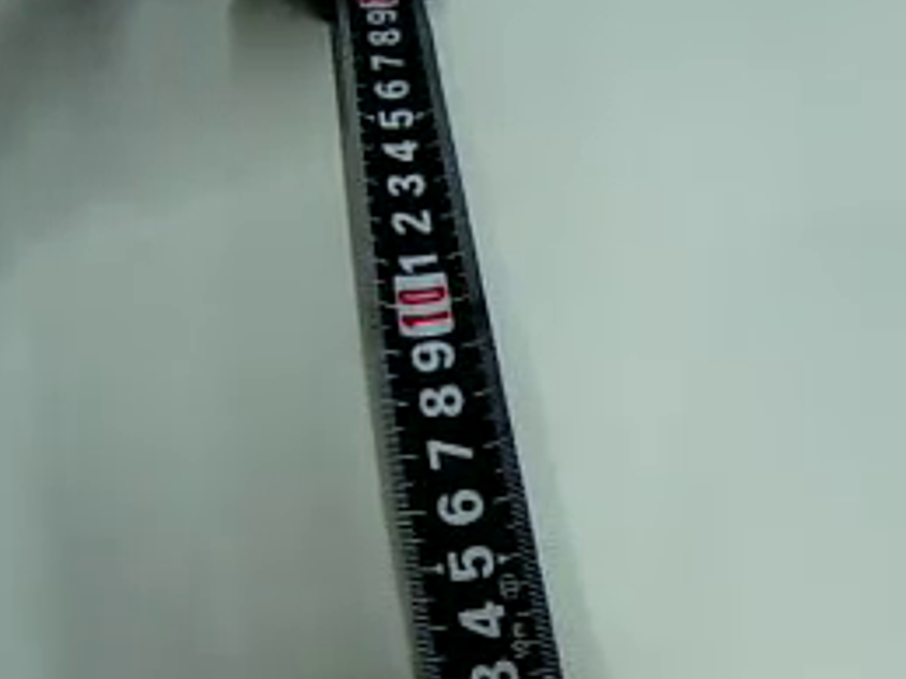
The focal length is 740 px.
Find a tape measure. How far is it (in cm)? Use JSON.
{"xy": [491, 677], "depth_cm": 11.6}
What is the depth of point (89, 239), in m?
0.16
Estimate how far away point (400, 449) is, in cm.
12.8
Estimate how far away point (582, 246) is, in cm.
15.1
